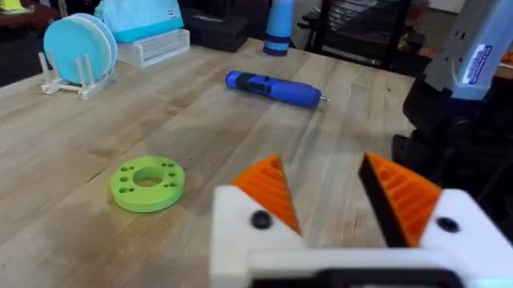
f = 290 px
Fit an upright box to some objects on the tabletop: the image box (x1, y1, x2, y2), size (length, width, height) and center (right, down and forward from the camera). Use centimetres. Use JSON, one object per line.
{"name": "green plastic disc", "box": [111, 156, 185, 213], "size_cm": [8.6, 8.2, 2.1], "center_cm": [-13.8, 5.4, 37.3]}

